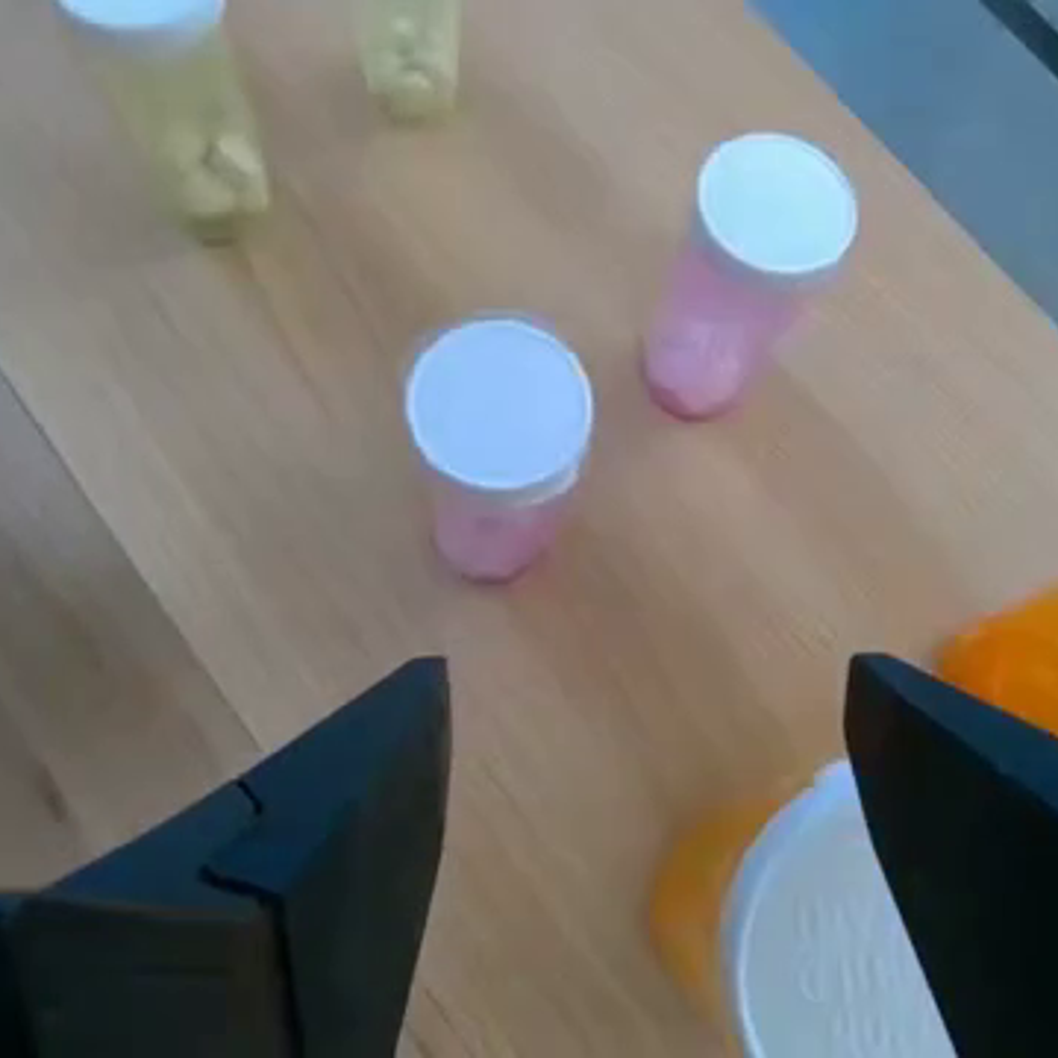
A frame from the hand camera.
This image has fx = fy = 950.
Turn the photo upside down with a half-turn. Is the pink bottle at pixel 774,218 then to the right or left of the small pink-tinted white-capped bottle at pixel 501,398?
Left.
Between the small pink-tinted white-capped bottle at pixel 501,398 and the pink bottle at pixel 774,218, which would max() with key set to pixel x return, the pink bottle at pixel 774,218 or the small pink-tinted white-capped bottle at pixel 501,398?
The pink bottle.
